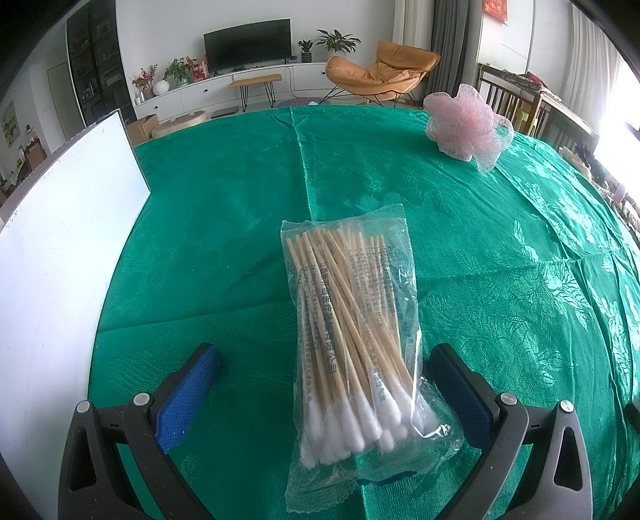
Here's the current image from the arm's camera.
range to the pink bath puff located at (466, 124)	7.8 inches.
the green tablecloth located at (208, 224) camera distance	6.6 inches.
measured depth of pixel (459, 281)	5.3 inches.
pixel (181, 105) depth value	70.5 inches.
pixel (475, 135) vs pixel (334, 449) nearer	Pixel (334, 449).
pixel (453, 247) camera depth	6.1 inches.
